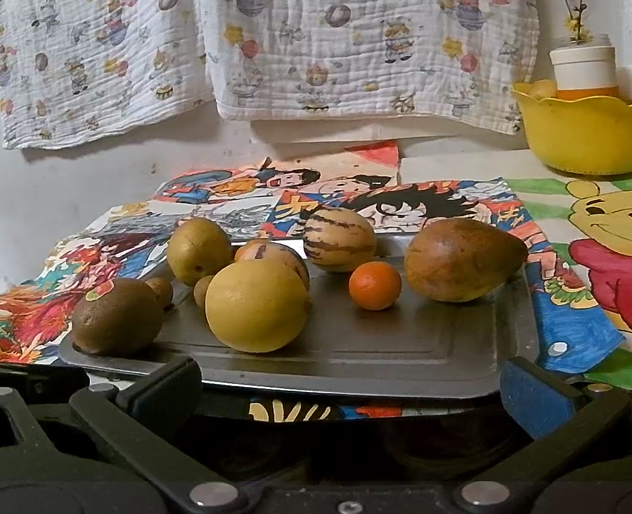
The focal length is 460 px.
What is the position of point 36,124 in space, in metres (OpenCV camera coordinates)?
(-0.554, -0.253, 0.763)

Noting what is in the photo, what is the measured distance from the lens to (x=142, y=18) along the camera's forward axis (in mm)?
637

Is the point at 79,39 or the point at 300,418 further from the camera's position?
the point at 79,39

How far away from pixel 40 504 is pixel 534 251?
1.079 ft

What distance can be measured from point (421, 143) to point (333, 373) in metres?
0.49

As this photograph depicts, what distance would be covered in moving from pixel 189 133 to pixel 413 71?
14.65 inches

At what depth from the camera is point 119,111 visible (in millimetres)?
720

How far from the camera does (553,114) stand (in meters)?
0.44

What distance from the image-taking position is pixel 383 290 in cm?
28.7

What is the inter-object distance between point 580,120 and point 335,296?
33.3 centimetres

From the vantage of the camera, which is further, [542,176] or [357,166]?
[357,166]

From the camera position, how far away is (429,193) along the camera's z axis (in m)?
0.50

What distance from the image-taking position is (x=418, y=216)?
1.455ft

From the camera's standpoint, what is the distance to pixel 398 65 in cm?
59.3

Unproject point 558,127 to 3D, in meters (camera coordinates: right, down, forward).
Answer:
(0.266, -0.144, 0.449)

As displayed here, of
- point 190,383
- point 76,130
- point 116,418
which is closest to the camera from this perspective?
point 116,418

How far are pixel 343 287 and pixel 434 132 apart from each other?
39.5cm

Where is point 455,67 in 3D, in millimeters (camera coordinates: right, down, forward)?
(186, -257, 571)

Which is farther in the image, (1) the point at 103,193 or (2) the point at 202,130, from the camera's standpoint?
(1) the point at 103,193

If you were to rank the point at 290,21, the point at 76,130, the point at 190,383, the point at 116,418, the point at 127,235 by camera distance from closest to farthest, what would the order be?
the point at 116,418
the point at 190,383
the point at 127,235
the point at 290,21
the point at 76,130

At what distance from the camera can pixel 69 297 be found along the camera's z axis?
404 mm

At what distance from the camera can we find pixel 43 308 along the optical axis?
38.6 cm

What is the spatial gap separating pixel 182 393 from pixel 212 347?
0.562 feet
